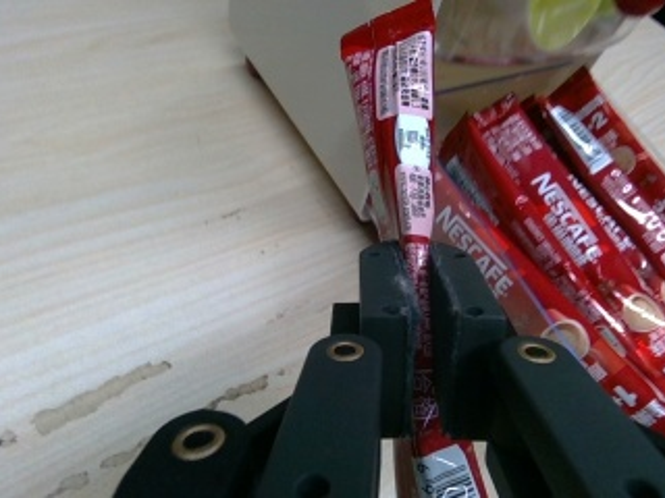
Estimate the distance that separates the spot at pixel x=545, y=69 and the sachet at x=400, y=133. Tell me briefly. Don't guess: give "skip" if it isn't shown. Estimated: 0.116 m.
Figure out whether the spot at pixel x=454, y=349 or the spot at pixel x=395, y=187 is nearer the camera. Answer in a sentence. The spot at pixel x=454, y=349 is closer.
